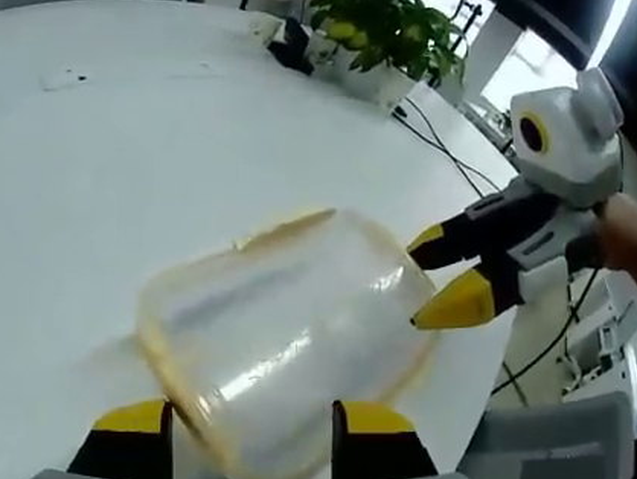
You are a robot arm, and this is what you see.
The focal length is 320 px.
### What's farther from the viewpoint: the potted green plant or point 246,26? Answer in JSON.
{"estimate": "point 246,26"}

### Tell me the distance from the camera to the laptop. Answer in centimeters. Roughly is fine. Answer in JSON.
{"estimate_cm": null}

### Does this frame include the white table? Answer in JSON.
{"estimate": true}

